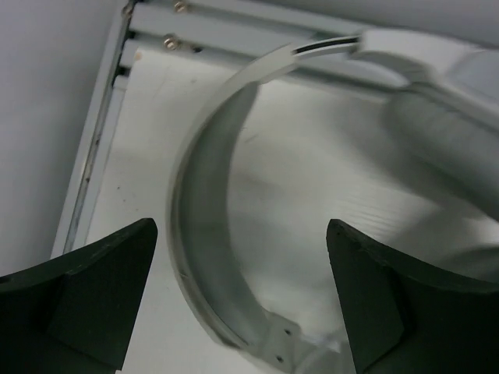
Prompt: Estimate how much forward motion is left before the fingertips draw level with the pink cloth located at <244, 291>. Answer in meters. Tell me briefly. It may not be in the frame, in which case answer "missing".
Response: missing

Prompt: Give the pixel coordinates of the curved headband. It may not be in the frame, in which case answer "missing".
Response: <199, 202>

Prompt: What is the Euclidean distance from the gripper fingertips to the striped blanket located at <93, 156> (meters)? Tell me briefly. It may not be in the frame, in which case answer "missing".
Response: missing

